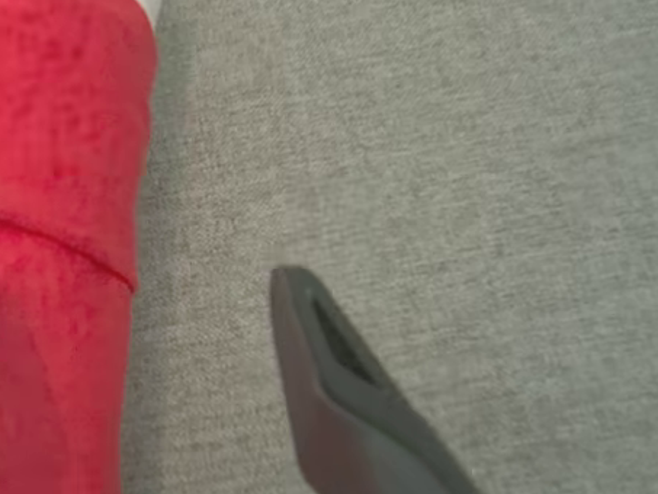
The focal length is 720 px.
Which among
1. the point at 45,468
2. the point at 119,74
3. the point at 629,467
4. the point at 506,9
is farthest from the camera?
the point at 506,9

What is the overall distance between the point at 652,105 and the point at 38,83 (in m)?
0.124

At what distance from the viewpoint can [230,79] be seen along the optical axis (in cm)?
16.4

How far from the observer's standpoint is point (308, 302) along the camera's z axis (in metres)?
0.102

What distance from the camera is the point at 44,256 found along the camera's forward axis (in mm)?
108

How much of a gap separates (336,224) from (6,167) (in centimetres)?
7.0

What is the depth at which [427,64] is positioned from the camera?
0.169 meters

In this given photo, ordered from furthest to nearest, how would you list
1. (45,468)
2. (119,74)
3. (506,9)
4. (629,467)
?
1. (506,9)
2. (629,467)
3. (119,74)
4. (45,468)

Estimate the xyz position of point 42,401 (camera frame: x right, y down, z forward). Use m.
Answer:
(-0.043, 0.024, 0.104)

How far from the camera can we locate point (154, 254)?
0.147 meters

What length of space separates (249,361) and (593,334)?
0.062 m

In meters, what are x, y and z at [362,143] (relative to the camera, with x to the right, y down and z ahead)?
(0.006, -0.022, 0.161)

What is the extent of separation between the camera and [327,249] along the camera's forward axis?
0.151m

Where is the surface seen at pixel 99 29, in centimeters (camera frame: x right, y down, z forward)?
(-3.9, -3.8, 12.0)

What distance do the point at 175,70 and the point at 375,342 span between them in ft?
0.247

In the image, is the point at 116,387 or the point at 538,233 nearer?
the point at 116,387

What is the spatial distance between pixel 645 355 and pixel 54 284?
107mm

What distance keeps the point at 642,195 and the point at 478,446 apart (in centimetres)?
6.0

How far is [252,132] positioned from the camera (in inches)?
6.28

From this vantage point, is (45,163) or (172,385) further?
(172,385)

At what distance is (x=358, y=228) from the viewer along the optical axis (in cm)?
15.3

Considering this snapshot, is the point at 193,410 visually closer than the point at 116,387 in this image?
No

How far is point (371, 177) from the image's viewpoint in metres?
0.158
